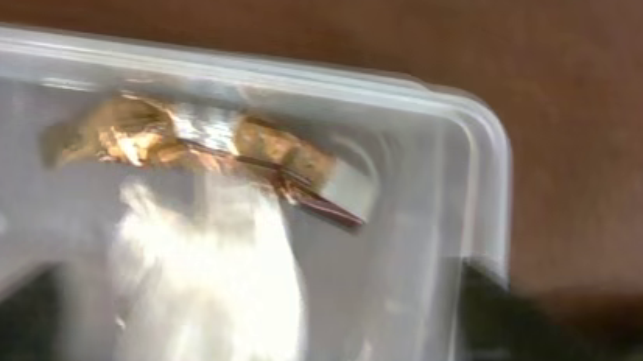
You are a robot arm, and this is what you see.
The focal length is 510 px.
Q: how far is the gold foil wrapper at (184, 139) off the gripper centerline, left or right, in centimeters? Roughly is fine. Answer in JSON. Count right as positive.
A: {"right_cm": -4}
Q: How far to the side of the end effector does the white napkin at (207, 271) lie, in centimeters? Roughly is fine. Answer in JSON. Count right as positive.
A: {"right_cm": -3}
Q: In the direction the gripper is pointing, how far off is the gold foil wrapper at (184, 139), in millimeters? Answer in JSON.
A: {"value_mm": 141}
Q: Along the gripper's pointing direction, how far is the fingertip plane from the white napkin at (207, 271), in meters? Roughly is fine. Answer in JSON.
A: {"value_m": 0.13}
